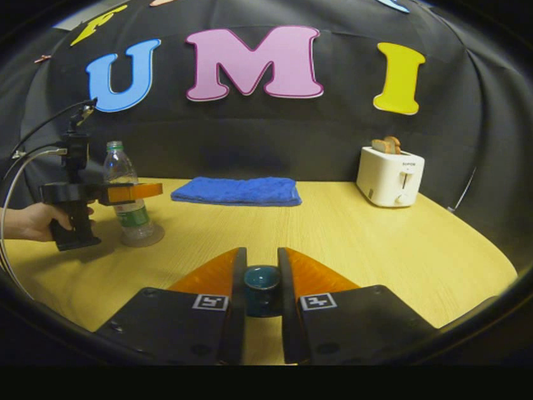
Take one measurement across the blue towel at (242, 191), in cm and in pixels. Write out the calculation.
Actual size ≈ 37.2 cm
Edge pixels: (174, 190), (297, 192)
Size in pixels = √((297 - 174)² + (192 - 190)²) = 123 px
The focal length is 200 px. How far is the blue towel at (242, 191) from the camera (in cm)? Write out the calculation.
Depth = focal length × actual size / size in pixels = 200 × 37.2 / 123 = 60.5 cm
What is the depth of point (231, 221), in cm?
45.3
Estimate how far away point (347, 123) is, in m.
0.568
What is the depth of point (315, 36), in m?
0.458
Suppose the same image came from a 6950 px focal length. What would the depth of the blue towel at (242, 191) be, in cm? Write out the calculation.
Depth = focal length × actual size / size in pixels = 6950 × 37.2 / 123 = 2102.0 cm
